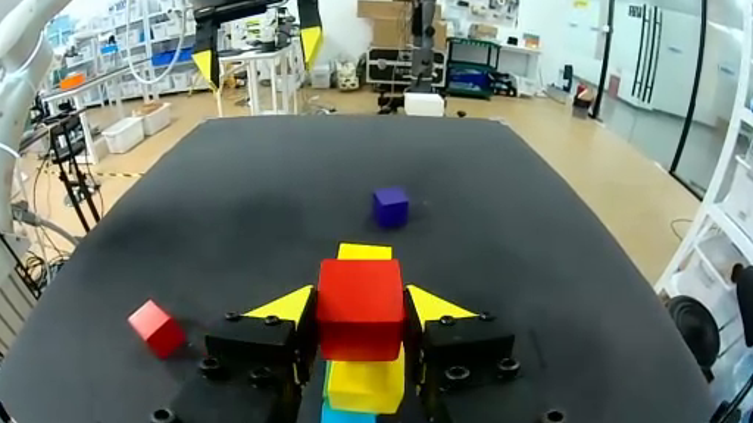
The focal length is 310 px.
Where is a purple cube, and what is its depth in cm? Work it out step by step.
Location: (389, 203)
Edge pixels: (391, 188), (391, 228)
Apparent size = 228 - 188 = 40 px
True size ≈ 4.3 cm
Distance = focal length * true size / apparent size = 310 * 4.3 / 40 = 33.3 cm
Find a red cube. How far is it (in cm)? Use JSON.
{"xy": [359, 294], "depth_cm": 10.4}
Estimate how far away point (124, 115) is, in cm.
273.7
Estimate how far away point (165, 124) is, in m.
2.763
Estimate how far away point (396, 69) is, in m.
3.429
